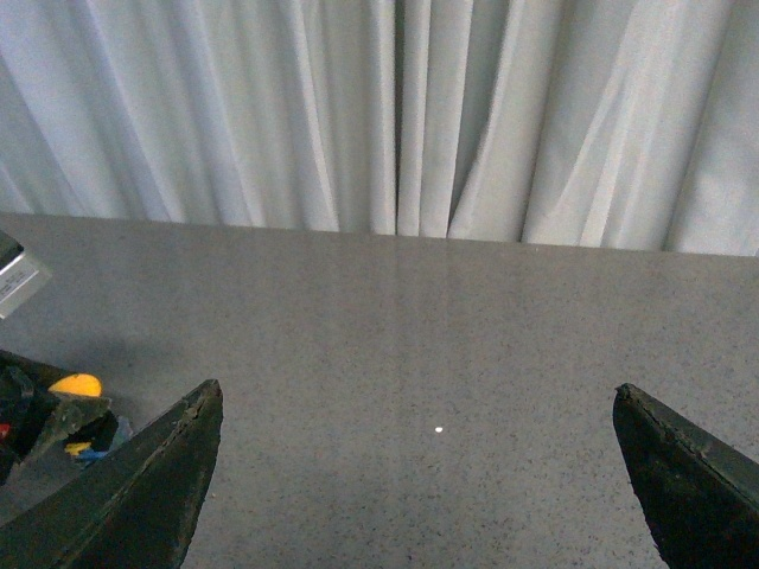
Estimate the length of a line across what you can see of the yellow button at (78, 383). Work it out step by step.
Real size ≈ 3.3 cm
Opposite edges: (54, 381), (102, 386)
Size in pixels = √((102 - 54)² + (386 - 381)²) = 48 px
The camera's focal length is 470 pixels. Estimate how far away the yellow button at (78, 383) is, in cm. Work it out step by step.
Depth = focal length · real size / size in pixels = 470 · 3.3 / 48 = 32.3 cm
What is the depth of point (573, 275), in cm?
59.9
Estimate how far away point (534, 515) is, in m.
0.330
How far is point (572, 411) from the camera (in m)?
0.409
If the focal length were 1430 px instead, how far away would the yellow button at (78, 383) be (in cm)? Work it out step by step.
Depth = focal length · real size / size in pixels = 1430 · 3.3 / 48 = 98.3 cm
